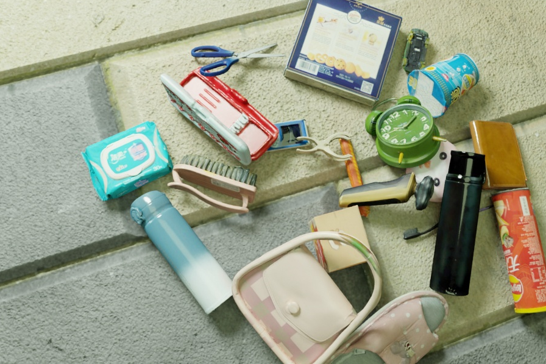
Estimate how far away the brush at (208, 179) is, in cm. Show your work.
Opposite edges: (171, 171), (254, 195)
Physical size parallel to the image plane ~ 14.6 cm
Size in the image = sqrt((254 - 171)**2 + (195 - 171)**2) = 86 px
Focal length ~ 560 px
Depth = focal length * physical size / size in the image = 560 * 14.6 / 86 = 95.1 cm
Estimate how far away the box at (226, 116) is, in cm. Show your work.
Opposite edges: (161, 74), (260, 157)
Physical size parallel to the image plane ~ 21.8 cm
Size in the image = sqrt((260 - 161)**2 + (157 - 74)**2) = 129 px
Depth = focal length * physical size / size in the image = 560 * 21.8 / 129 = 94.6 cm
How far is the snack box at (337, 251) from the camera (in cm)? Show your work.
Opposite edges: (332, 211), (348, 267)
Physical size parallel to the image plane ~ 9.8 cm
Size in the image = sqrt((348 - 332)**2 + (267 - 211)**2) = 58 px
Depth = focal length * physical size / size in the image = 560 * 9.8 / 58 = 94.6 cm
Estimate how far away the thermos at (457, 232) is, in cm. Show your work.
Opposite edges: (468, 152), (448, 294)
Physical size parallel to the image plane ~ 24.9 cm
Size in the image = sqrt((468 - 448)**2 + (294 - 152)**2) = 143 px
Depth = focal length * physical size / size in the image = 560 * 24.9 / 143 = 97.5 cm
